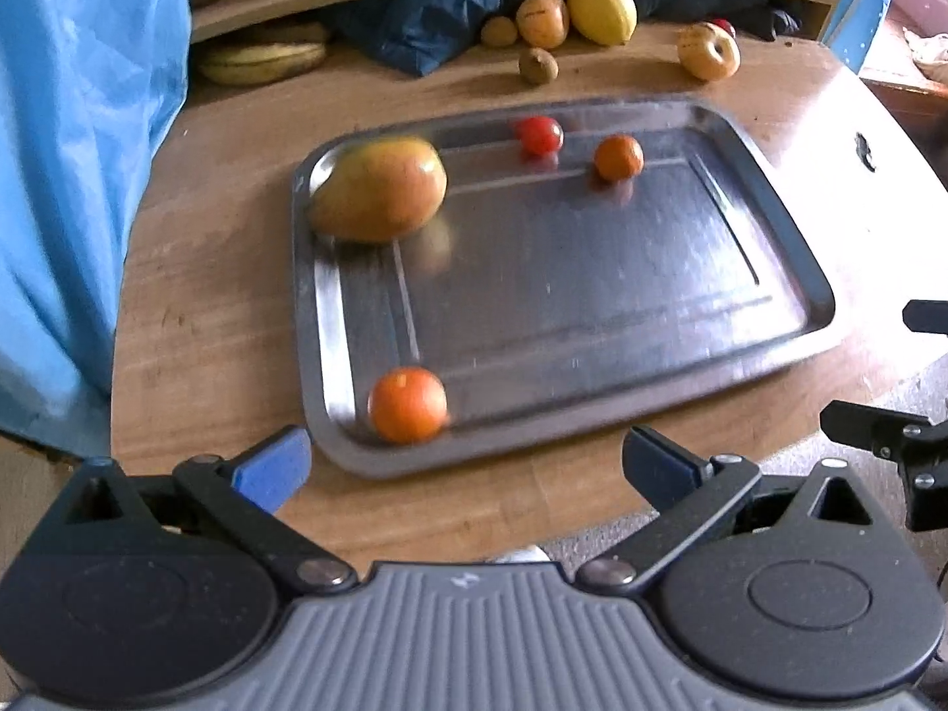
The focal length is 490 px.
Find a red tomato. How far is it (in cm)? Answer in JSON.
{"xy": [540, 135], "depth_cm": 27.8}
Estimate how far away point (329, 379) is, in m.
0.217
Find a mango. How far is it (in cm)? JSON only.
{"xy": [379, 187], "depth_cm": 22.4}
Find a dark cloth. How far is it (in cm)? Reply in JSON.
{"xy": [422, 26], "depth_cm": 32.6}
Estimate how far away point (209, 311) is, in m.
0.243
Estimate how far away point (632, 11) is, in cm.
32.2
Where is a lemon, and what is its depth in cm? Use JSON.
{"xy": [601, 8], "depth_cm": 31.8}
